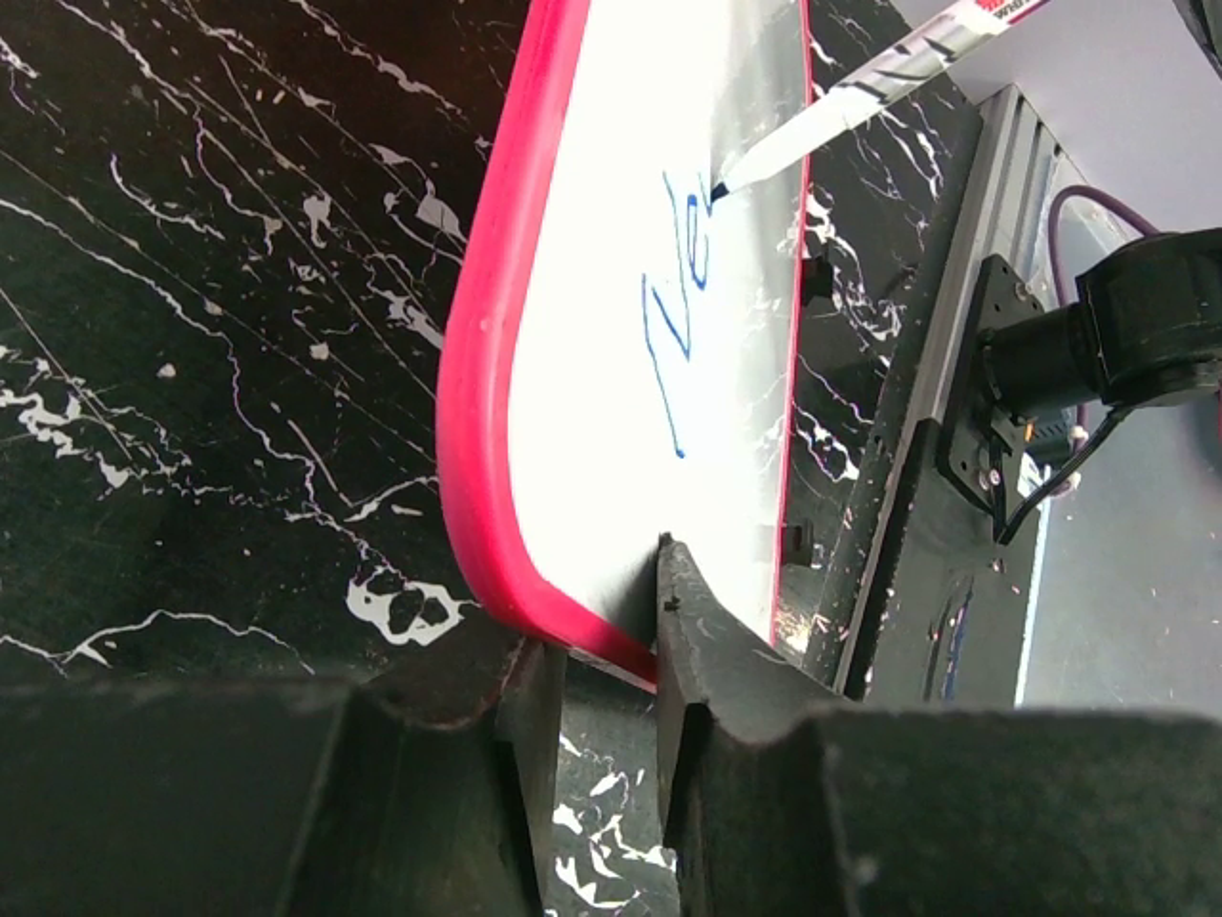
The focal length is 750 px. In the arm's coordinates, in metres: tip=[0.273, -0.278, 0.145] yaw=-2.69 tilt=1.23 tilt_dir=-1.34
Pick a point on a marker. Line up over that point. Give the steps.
Marker: pixel (799, 138)
Spot straight below the gripper: (402, 617)
Error right in the picture ≈ 0.034 m
Error up in the picture ≈ 0.098 m
Picture right, in the arm's axes = (cos(yaw), sin(yaw)) = (cos(-2.69), sin(-2.69)) = (-0.900, -0.436)
Picture up, in the arm's axes = (-sin(yaw), cos(yaw)) = (0.436, -0.900)
Move = error right * picture right + error up * picture up = 0.034 * (-0.900, -0.436) + 0.098 * (0.436, -0.900) = (0.012, -0.103) m
New position = tip + move = (0.273, -0.278) + (0.012, -0.103) = (0.285, -0.381) m
Length of the move = sqrt(0.012^2 + (-0.103)^2) = 0.104 m
Already lined up (within 0.02 m)? 0.104 >= 0.02, so no
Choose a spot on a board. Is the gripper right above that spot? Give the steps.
Board: pixel (617, 354)
Spot straight below the gripper: (402, 617)
Error right in the picture ≈ -0.020 m (as if seen from straight overhead; perspective puts the point's pixel right of the landing spot)
Error up in the picture ≈ 0.025 m
Picture right, in the arm's axes = (cos(yaw), sin(yaw)) = (cos(-2.69), sin(-2.69)) = (-0.900, -0.436)
Picture up, in the arm's axes = (-sin(yaw), cos(yaw)) = (0.436, -0.900)
Move = error right * picture right + error up * picture up = -0.020 * (-0.900, -0.436) + 0.025 * (0.436, -0.900) = (0.029, -0.014) m
New position = tip + move = (0.273, -0.278) + (0.029, -0.014) = (0.302, -0.292) m
Length of the move = sqrt(0.029^2 + (-0.014)^2) = 0.032 m
Lined up (within 0.02 m)? 0.032 >= 0.02, so no
